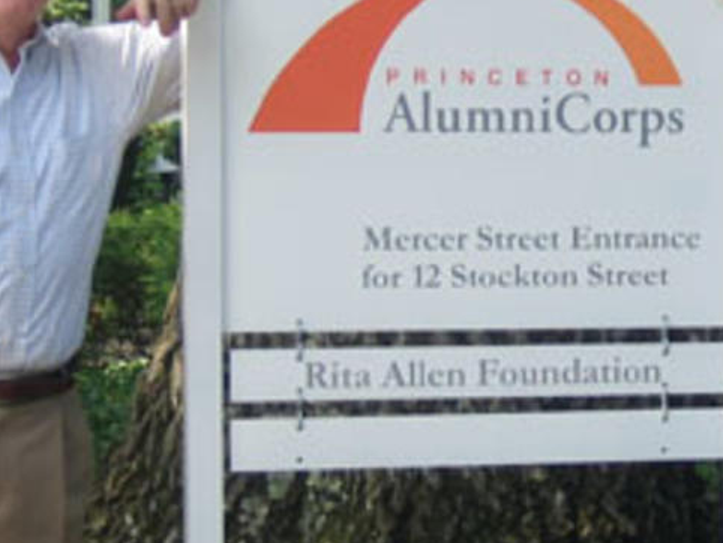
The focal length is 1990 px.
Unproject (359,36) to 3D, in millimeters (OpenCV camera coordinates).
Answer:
(-3, -389, 3307)

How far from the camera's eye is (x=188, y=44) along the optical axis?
129 inches

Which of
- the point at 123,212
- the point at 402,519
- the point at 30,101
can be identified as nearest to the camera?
the point at 30,101

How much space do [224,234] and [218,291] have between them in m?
0.09

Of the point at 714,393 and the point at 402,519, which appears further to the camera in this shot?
the point at 402,519

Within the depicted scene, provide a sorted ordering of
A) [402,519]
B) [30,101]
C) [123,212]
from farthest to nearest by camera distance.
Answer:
[123,212] → [402,519] → [30,101]

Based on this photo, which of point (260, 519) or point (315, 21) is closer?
point (315, 21)

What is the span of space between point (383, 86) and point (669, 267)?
1.91 feet

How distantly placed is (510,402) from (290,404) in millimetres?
823

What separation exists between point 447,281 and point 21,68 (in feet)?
2.55

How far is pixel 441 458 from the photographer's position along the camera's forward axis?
3.39 m

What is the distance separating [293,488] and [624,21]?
145 centimetres

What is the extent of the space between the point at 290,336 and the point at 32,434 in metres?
0.85

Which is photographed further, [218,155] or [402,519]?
[402,519]

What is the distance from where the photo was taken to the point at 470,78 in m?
3.33

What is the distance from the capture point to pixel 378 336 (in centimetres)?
408

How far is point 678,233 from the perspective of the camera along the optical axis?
11.1ft

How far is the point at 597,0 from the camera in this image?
335cm

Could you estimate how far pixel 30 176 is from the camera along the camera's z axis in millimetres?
3230

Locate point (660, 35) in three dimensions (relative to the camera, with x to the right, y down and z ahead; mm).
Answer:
(510, -404, 3368)

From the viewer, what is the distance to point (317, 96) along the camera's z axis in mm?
3306

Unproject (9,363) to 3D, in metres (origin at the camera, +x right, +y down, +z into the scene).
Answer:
(-0.56, 0.15, 3.26)

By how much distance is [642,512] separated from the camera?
4278 mm
